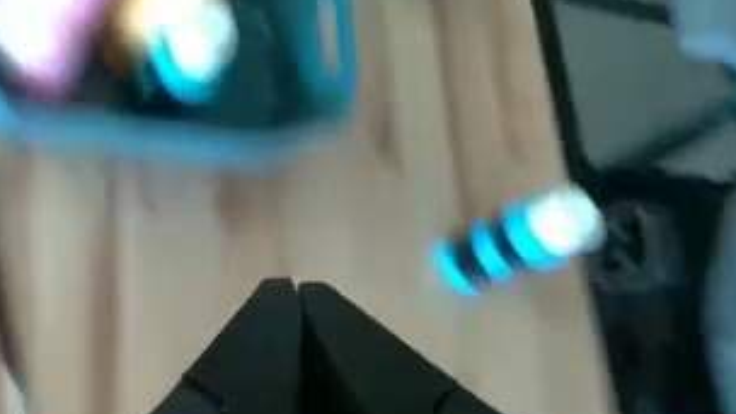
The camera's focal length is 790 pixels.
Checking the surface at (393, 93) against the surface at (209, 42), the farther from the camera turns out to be the surface at (393, 93).
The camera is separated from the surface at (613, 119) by 1.97 metres.
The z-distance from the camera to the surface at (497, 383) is 0.49 metres.
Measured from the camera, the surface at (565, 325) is 0.53 metres away.
